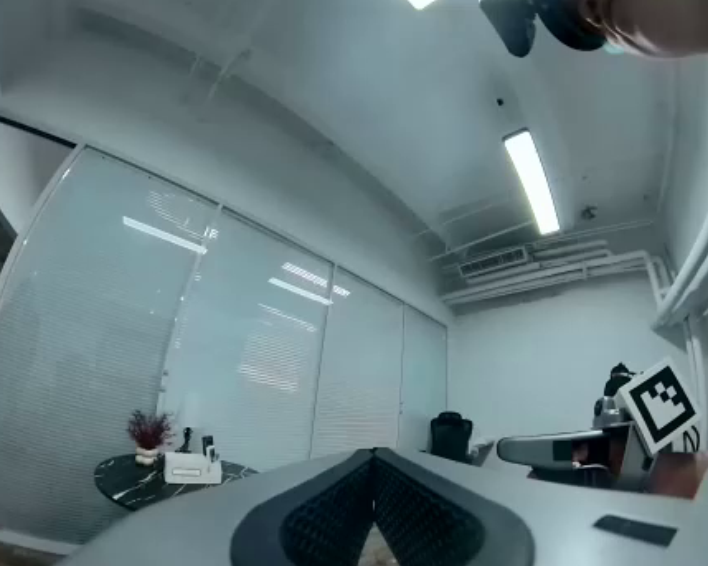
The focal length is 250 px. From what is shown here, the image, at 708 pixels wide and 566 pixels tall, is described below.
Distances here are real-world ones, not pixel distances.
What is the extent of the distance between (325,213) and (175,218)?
4.344ft

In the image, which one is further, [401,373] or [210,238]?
[401,373]

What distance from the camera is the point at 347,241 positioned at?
2.539m

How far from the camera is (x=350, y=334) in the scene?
2241 mm

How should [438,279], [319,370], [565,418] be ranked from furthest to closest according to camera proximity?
[438,279]
[565,418]
[319,370]

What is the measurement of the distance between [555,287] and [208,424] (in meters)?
4.199

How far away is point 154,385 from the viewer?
1120mm

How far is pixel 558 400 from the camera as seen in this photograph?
2233 mm

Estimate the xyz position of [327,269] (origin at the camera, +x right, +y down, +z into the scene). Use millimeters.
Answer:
(-239, -122, 2275)

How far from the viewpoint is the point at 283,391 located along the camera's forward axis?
1635 mm

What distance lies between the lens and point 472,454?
7.348 ft

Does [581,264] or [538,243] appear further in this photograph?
[538,243]

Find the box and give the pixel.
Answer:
[188,469]

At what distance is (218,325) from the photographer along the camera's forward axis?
4.891 ft

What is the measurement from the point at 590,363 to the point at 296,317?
11.196ft

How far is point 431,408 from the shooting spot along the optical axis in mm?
2805

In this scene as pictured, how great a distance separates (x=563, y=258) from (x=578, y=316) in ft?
2.709

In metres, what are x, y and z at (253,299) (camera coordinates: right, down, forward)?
(-0.711, 0.102, 1.711)
